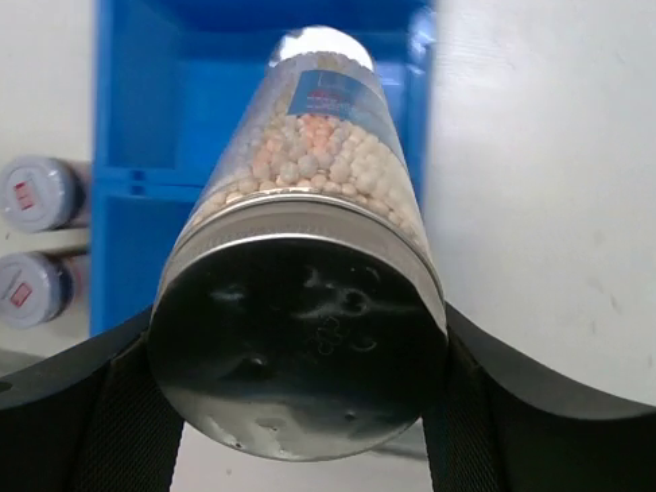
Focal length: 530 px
Of the blue-white bottle at column 309, row 196 and point column 39, row 214, the camera is farther from point column 39, row 214.
Of point column 648, row 142 and point column 371, row 236, the camera is farther from point column 648, row 142.
Of point column 309, row 107 and point column 649, row 93, the camera is farther from point column 649, row 93.
Of point column 162, row 310 and point column 53, row 143, the camera is farther from point column 53, row 143.
